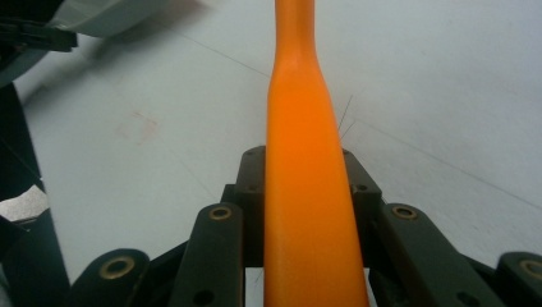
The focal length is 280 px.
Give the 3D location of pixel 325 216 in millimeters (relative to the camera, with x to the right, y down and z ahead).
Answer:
(14, 16, 70)

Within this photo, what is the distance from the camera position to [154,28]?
333 millimetres

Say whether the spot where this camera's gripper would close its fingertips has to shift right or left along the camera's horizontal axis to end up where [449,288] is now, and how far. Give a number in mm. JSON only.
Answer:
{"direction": "right", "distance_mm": 22}

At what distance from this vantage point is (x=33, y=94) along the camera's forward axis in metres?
0.370

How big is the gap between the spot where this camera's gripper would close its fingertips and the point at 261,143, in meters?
0.074

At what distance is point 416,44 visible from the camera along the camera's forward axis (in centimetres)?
17.6

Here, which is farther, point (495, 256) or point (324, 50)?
point (324, 50)

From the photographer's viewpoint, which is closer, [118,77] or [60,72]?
[118,77]

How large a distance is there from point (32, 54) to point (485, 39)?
42.9 centimetres

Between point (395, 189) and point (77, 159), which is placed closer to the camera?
point (395, 189)

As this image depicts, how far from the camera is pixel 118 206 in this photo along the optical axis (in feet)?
0.675

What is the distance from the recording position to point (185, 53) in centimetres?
27.8

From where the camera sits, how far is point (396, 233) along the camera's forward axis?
0.064m

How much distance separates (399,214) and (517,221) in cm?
8.2

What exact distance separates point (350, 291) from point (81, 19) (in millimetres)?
359

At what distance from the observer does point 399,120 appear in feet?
0.508

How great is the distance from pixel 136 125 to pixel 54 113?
154 millimetres

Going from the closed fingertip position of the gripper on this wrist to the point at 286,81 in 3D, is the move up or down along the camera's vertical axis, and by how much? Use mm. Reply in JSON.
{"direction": "up", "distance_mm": 32}

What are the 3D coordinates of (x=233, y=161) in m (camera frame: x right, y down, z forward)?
(-0.025, 0.006, 0.186)

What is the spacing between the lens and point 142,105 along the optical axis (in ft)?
0.855

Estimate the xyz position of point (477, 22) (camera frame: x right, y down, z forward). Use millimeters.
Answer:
(125, -79, 167)

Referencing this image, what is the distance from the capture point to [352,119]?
167 millimetres

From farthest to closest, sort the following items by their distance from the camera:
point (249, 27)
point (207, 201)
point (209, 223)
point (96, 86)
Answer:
point (96, 86) → point (249, 27) → point (207, 201) → point (209, 223)

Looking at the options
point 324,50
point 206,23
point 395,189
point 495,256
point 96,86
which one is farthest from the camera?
point 96,86

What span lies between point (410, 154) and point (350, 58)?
0.272ft

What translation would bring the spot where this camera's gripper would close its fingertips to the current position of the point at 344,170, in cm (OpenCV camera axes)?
(1.3, -0.1, -3.2)

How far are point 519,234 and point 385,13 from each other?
16.2 cm
